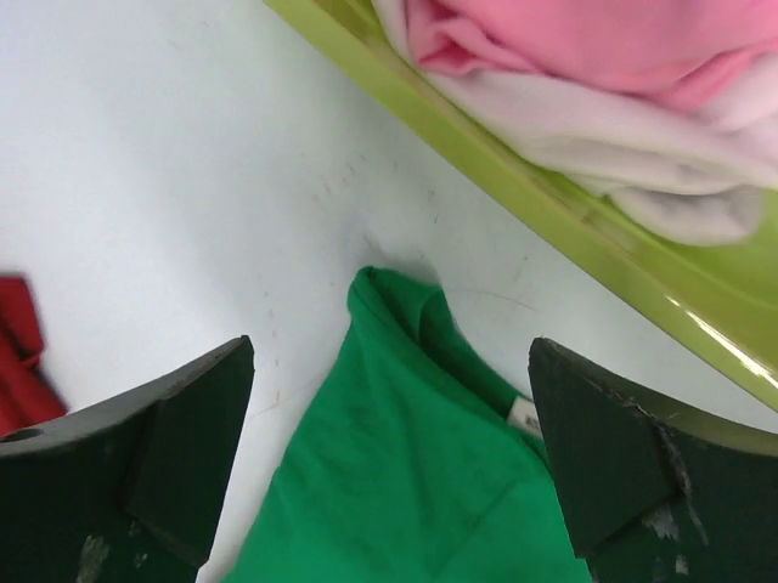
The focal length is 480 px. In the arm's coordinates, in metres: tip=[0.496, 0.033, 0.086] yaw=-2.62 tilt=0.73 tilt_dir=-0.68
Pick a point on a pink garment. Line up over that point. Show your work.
Pink garment: pixel (671, 54)
Where the gripper would land: (438, 301)
Gap right in the picture ≈ 0.075 m
Gap up in the picture ≈ 0.084 m
Picture right, in the arm's axes = (cos(yaw), sin(yaw)) = (cos(-2.62), sin(-2.62)) = (-0.867, -0.498)
Picture up, in the arm's axes = (-sin(yaw), cos(yaw)) = (0.498, -0.867)
Move = gap right × picture right + gap up × picture up = 0.075 × (-0.867, -0.498) + 0.084 × (0.498, -0.867) = (-0.023, -0.110) m
Goal = tip + move = (0.496, 0.033) + (-0.023, -0.110) = (0.473, -0.077) m
Length of the move = √((-0.023)² + (-0.110)²) = 0.112 m
Lined up already (within 0.02 m)? 0.112 ≥ 0.02, so no
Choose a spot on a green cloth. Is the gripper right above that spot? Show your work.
Green cloth: pixel (406, 482)
Where the gripper would land: (438, 301)
Gap right in the picture ≈ -0.009 m
Gap up in the picture ≈ -0.081 m
Picture right, in the arm's axes = (cos(yaw), sin(yaw)) = (cos(-2.62), sin(-2.62)) = (-0.867, -0.498)
Picture up, in the arm's axes = (-sin(yaw), cos(yaw)) = (0.498, -0.867)
Move = gap right × picture right + gap up × picture up = -0.009 × (-0.867, -0.498) + (-0.081) × (0.498, -0.867) = (-0.033, 0.075) m
Goal = tip + move = (0.496, 0.033) + (-0.033, 0.075) = (0.463, 0.108) m
Length of the move = √((-0.033)² + 0.075²) = 0.082 m
Lined up (within 0.02 m)? 0.082 ≥ 0.02, so no
